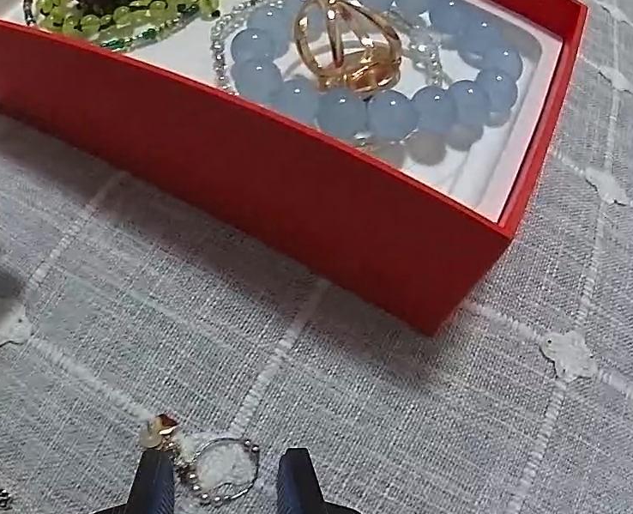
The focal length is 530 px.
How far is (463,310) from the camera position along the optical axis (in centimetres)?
12.3

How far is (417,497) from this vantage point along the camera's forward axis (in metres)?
0.102

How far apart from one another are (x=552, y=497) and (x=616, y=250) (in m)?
0.071

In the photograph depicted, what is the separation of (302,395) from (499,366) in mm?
47

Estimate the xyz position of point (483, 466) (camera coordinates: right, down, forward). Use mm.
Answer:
(38, 44, 105)

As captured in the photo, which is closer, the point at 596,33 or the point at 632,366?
the point at 632,366

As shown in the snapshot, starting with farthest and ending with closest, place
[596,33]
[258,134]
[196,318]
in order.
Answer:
[596,33], [196,318], [258,134]

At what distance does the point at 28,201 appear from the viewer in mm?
129

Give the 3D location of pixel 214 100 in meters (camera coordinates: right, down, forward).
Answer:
(-0.017, -0.028, 0.089)

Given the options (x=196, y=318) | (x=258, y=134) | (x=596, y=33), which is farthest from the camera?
(x=596, y=33)

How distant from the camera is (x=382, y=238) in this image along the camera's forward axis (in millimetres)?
98

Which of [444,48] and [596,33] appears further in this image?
[596,33]

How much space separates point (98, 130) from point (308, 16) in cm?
5.9

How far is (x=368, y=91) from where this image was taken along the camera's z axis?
10.6 cm

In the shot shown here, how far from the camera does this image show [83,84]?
106 millimetres

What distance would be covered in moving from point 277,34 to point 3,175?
8.7 cm

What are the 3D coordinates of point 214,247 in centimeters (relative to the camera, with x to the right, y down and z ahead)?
(-2.5, -0.2, 12.5)

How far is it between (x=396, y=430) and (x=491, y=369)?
2.7 cm

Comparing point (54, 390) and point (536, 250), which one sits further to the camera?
point (536, 250)

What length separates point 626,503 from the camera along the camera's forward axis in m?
0.102

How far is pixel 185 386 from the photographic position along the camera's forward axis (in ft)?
0.359

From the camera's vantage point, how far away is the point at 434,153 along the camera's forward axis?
0.104m

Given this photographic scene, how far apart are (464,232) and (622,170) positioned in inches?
4.12
